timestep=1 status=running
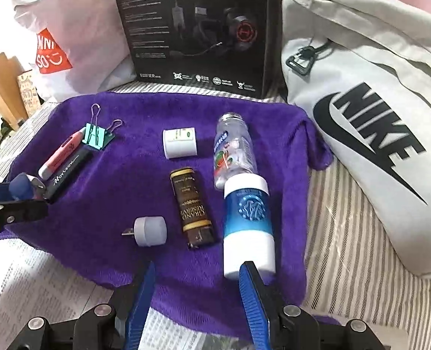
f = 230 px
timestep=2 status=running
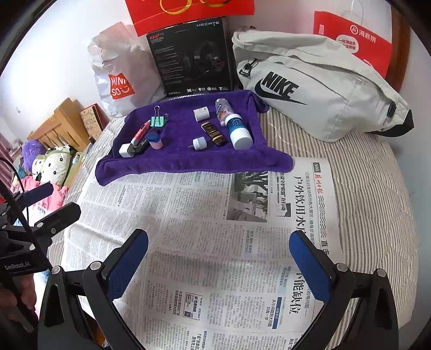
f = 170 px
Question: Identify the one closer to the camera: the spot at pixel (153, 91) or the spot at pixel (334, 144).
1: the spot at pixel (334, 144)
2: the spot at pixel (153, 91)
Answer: 1: the spot at pixel (334, 144)

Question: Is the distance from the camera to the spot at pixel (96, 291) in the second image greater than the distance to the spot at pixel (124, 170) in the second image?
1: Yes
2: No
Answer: 2: No

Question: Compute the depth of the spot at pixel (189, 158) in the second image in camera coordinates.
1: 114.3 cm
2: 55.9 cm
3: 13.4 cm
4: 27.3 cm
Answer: 4: 27.3 cm

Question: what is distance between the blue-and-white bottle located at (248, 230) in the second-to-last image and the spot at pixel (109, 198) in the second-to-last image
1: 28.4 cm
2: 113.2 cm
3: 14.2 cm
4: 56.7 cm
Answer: 3: 14.2 cm

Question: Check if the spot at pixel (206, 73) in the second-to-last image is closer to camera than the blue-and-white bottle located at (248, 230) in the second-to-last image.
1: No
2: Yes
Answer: 1: No

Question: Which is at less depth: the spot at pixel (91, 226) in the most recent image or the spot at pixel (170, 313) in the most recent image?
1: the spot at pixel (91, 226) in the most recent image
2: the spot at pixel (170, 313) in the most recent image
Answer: 2: the spot at pixel (170, 313) in the most recent image

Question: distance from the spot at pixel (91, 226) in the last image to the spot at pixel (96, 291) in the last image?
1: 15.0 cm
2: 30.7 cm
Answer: 2: 30.7 cm

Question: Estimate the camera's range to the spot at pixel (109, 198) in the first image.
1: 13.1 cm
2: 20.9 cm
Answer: 2: 20.9 cm

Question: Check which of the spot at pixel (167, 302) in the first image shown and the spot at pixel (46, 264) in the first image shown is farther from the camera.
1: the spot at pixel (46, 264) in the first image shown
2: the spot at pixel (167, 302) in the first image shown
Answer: 1: the spot at pixel (46, 264) in the first image shown

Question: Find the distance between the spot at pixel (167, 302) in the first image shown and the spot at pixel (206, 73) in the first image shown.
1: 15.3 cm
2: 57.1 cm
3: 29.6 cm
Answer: 3: 29.6 cm

